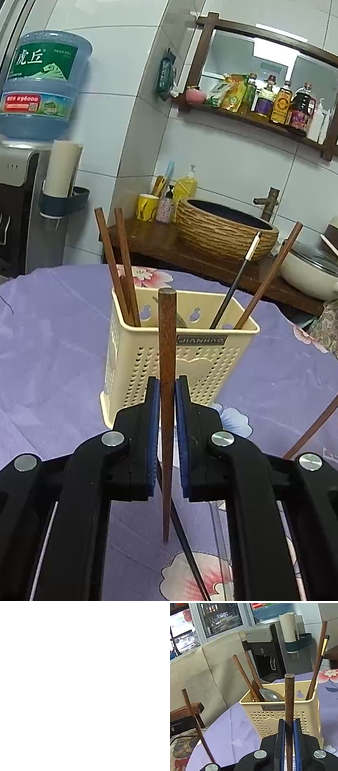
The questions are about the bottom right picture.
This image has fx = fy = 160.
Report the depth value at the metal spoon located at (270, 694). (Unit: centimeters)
Roughly 30.4 cm from the viewpoint.
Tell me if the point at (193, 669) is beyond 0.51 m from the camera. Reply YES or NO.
YES
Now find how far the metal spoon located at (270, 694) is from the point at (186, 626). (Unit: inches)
I get 42.8 in.
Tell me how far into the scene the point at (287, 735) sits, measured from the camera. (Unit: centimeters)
11.6 cm, roughly.
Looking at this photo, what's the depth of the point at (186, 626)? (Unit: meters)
About 1.097 m from the camera.
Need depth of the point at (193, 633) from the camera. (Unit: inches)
About 44.1 in from the camera.
